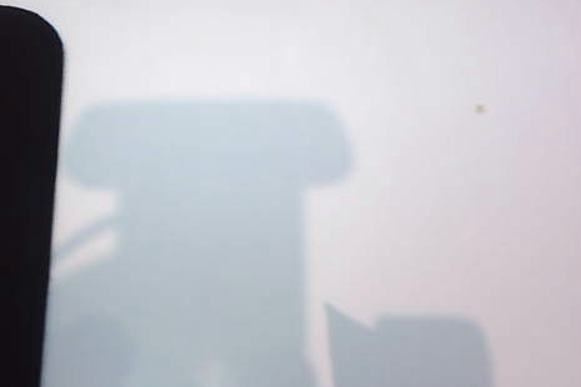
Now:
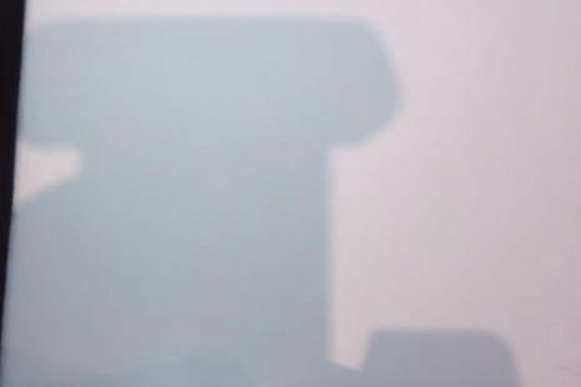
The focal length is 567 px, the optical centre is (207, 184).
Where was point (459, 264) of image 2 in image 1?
[378, 305]
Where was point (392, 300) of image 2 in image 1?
[329, 333]
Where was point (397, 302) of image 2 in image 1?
[333, 335]
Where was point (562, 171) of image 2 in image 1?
[451, 236]
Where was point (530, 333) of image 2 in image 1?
[432, 358]
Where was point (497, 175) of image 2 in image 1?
[404, 239]
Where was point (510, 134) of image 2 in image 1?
[412, 209]
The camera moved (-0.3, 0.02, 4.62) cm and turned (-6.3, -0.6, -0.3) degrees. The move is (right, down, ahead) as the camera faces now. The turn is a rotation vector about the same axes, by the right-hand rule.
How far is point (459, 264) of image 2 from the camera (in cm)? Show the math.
Match in image 1: (378, 305)
Lens distortion: small
Without the rotation = (378, 305) rotated by (6.3, 0.6, 0.3) degrees = (381, 242)
Shift in x = 381 − 459 = -78 px
Pixels from centre = 381 − 207 = 174 px
Depth = (focal length × move right − pixels from centre × move ahead) ÷ shift = (567 × (-0.3) − 174 × 4.62) ÷ (-78) = (-170.1 − 803.88) ÷ (-78) = -973.98 ÷ (-78) = 12.5 cm
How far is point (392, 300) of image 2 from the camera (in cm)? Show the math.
Match in image 1: (329, 333)
Lens distortion: small
Without the rotation = (329, 333) rotated by (6.3, 0.6, 0.3) degrees = (332, 269)
Shift in x = 332 − 392 = -60 px
Pixels from centre = 332 − 207 = 125 px
Depth = (focal length × move right − pixels from centre × move ahead) ÷ shift = (567 × (-0.3) − 125 × 4.62) ÷ (-60) = (-170.1 − 577.5) ÷ (-60) = -747.6 ÷ (-60) = 12.5 cm
